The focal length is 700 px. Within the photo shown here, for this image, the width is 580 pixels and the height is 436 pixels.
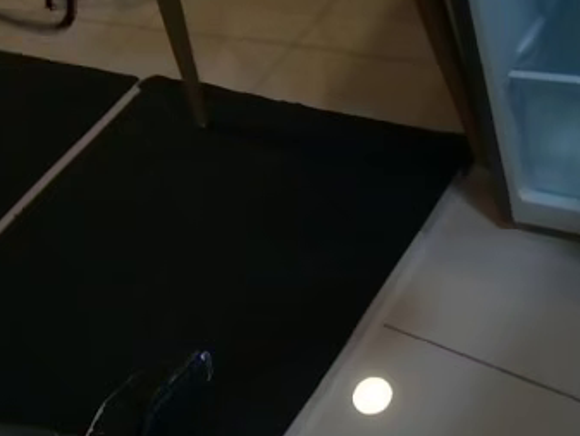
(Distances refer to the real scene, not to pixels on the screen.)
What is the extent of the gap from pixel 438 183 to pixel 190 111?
0.590m

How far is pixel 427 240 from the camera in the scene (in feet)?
3.012

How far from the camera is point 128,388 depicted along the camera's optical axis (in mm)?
94

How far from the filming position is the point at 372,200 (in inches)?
39.13

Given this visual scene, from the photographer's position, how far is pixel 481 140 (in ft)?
2.795

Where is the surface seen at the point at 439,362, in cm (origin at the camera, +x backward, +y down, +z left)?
(-81.3, 17.1, -17.7)

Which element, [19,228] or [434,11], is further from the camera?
[19,228]

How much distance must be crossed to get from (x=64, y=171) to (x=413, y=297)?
0.810 meters

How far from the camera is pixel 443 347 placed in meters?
0.823

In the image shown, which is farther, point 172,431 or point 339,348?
point 339,348

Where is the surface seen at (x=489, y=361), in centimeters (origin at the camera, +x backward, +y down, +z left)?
(-79.1, 16.6, -23.2)

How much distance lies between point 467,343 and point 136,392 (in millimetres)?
767

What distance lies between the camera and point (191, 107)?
136.6 cm

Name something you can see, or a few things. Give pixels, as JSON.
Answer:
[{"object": "black mat", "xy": [147, 259]}]

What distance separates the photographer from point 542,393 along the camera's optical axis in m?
0.744

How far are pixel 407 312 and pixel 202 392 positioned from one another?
784 mm

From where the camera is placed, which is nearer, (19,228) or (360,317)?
(360,317)

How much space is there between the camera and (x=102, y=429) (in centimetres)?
8.6
